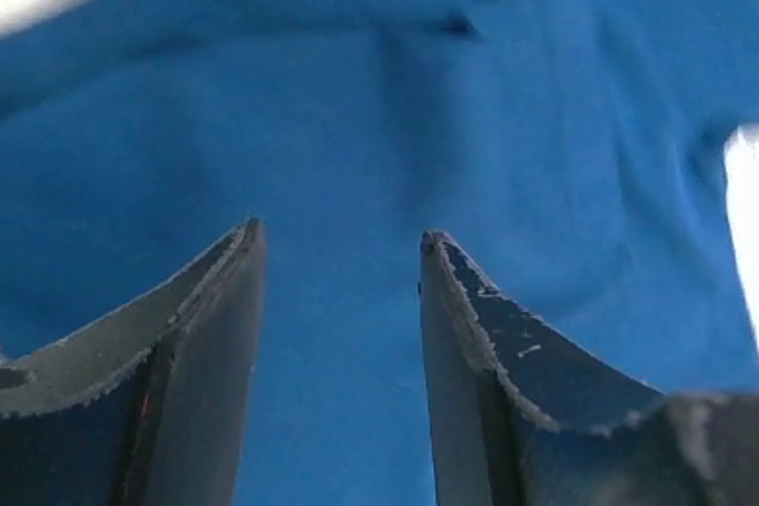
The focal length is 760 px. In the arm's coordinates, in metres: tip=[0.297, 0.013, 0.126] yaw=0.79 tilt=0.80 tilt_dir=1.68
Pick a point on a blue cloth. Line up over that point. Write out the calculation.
Blue cloth: at (483, 8)
Where the gripper would land: (166, 123)
Error right in the picture ≈ 0.120 m
Error up in the picture ≈ 0.031 m
Picture right, in the arm's axes = (cos(yaw), sin(yaw)) = (cos(0.79), sin(0.79)) = (0.704, 0.710)
Picture up, in the arm's axes = (-sin(yaw), cos(yaw)) = (-0.710, 0.704)
Move = error right × picture right + error up × picture up = 0.120 × (0.704, 0.710) + 0.031 × (-0.710, 0.704) = (0.062, 0.107) m
New position = tip + move = (0.297, 0.013) + (0.062, 0.107) = (0.359, 0.120) m
Distance to move = √(0.062² + 0.107²) = 0.124 m
Lined up to begin with (within 0.02 m)? 0.124 ≥ 0.02, so no
